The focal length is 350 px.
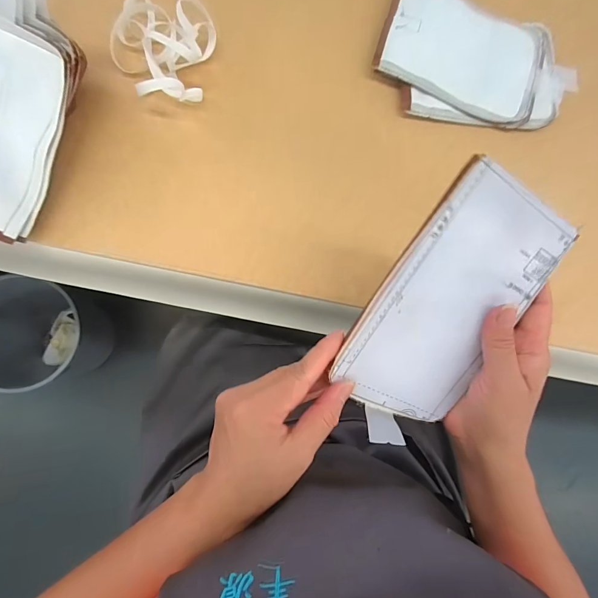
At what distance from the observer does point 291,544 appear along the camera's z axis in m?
0.204

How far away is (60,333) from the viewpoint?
3.265 feet

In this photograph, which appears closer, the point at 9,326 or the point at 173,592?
the point at 173,592

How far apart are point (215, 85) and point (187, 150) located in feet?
0.254

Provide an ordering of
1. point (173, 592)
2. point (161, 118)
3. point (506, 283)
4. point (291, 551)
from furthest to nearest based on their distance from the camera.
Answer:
point (161, 118), point (506, 283), point (291, 551), point (173, 592)

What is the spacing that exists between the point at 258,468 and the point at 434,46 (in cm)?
46.4

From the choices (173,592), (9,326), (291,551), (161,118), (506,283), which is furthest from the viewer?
(9,326)

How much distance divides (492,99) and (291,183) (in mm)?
252

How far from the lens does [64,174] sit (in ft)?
1.188

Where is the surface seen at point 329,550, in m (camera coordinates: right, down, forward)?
(0.018, 0.149, 0.200)

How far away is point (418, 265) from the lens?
0.776ft

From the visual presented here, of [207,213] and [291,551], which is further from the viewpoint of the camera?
[207,213]

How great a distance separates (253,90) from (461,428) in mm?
390

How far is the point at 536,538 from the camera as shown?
10.49 inches

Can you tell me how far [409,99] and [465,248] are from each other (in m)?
0.248

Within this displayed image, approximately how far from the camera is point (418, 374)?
10.85 inches

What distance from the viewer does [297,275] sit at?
0.358 metres

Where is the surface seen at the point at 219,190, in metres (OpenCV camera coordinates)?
(-0.083, -0.112, 0.377)

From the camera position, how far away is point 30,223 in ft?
1.096

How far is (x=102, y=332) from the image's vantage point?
1021 mm

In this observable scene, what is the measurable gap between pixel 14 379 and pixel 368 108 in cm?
102.1

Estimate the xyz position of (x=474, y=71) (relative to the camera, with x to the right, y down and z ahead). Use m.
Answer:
(0.198, -0.255, 0.412)

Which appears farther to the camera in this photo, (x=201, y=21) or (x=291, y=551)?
(x=201, y=21)
